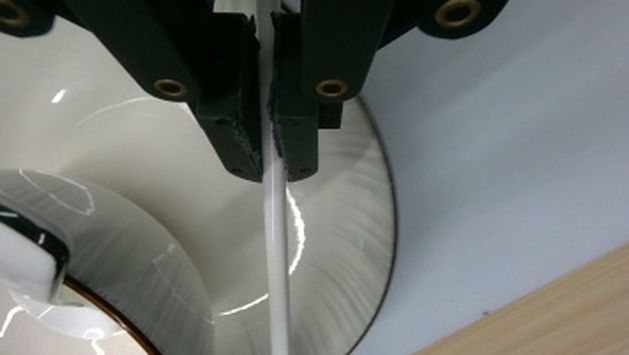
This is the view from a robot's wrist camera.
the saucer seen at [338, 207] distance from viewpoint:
0.141 m
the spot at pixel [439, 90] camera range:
0.135 m
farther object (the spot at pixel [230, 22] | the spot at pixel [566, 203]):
the spot at pixel [566, 203]
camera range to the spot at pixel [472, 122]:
0.138 m
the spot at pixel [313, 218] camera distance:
0.149 m
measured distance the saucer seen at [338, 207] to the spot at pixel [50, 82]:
0.113 m
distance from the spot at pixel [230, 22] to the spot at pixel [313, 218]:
0.087 m
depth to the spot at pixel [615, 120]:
0.135 m
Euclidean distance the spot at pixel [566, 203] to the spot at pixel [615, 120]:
0.034 m
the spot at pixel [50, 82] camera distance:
0.135 m
